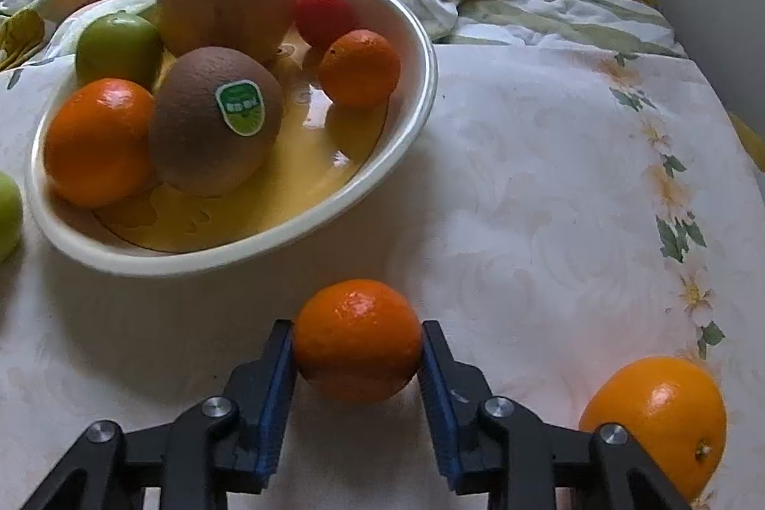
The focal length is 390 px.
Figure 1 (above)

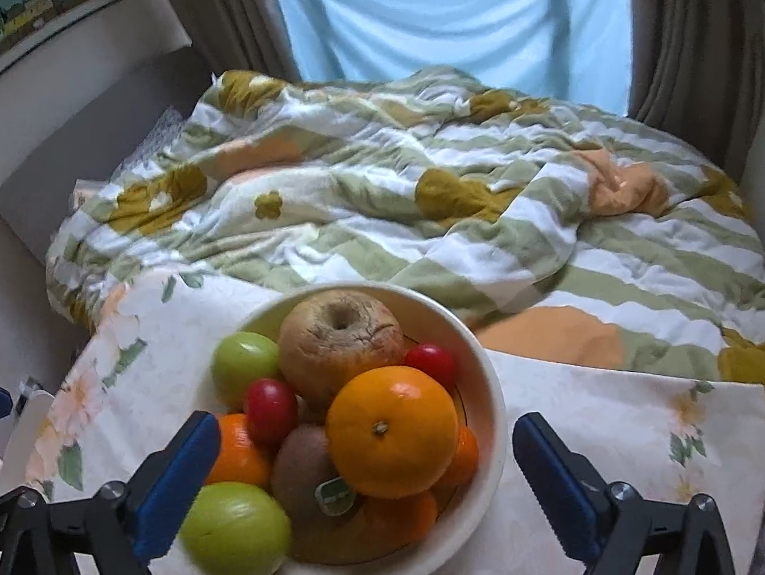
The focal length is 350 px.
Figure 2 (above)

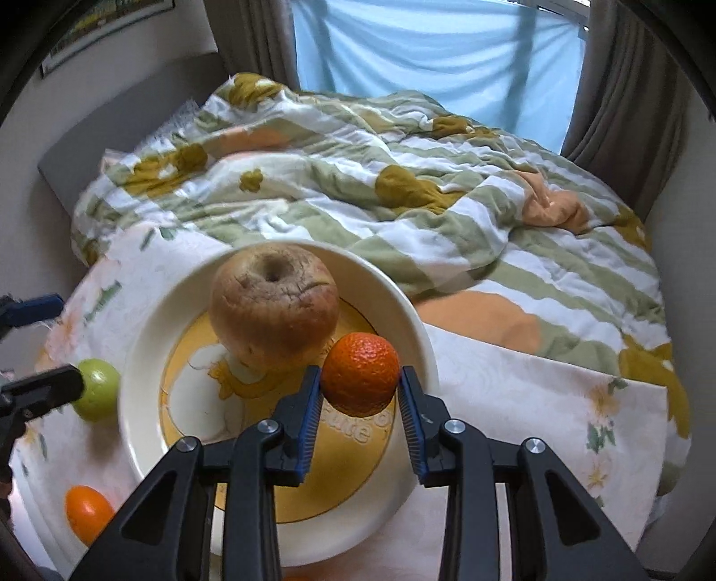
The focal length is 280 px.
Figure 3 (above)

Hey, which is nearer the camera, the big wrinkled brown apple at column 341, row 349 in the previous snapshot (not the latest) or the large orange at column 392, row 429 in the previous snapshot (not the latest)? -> The large orange.
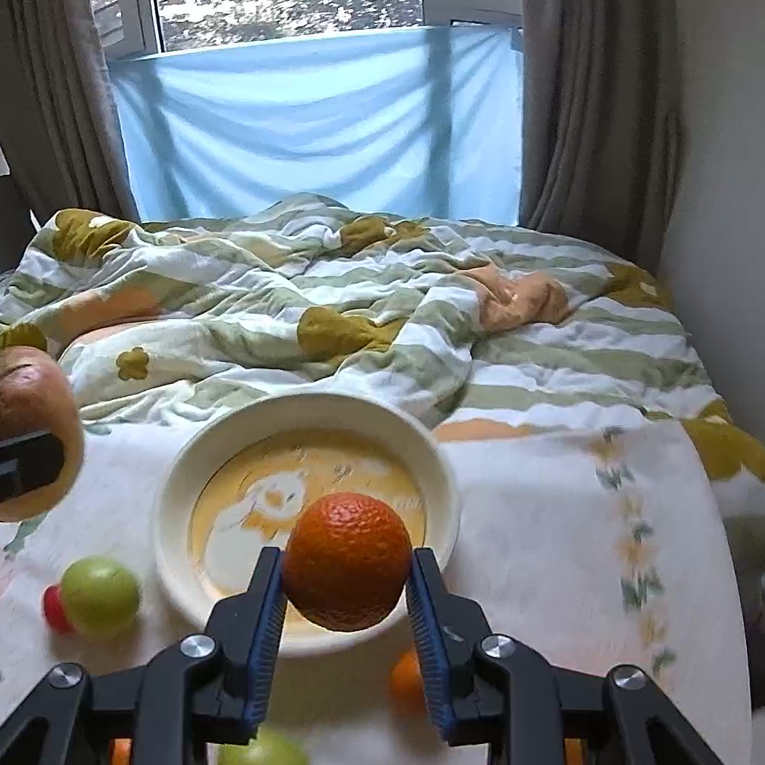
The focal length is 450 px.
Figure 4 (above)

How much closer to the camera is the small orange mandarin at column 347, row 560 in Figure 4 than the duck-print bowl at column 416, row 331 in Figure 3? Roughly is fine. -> 0.04m.
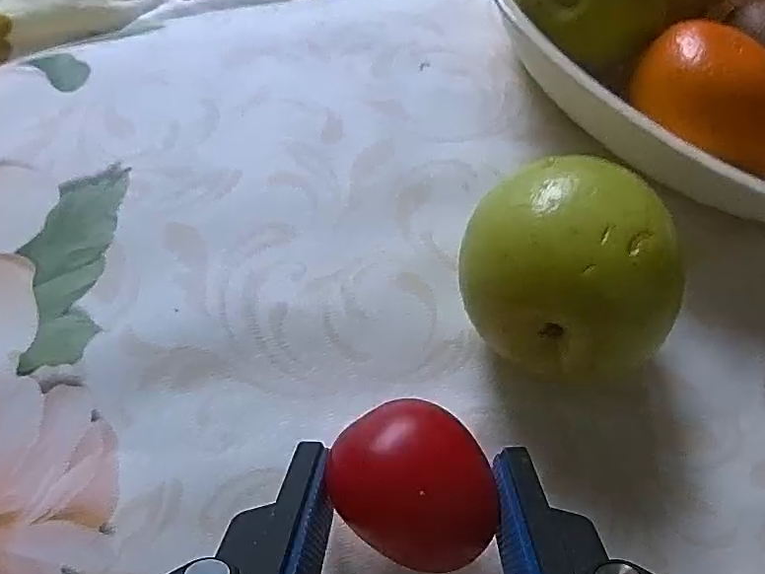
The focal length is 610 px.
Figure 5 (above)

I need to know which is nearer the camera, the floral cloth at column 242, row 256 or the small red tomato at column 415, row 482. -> The small red tomato.
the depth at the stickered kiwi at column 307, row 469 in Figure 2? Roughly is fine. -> 0.16m.
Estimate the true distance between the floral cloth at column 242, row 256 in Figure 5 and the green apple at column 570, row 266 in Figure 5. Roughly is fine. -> 0.09m.
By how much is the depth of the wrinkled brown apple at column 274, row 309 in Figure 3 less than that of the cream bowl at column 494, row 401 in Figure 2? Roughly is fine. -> 0.05m.
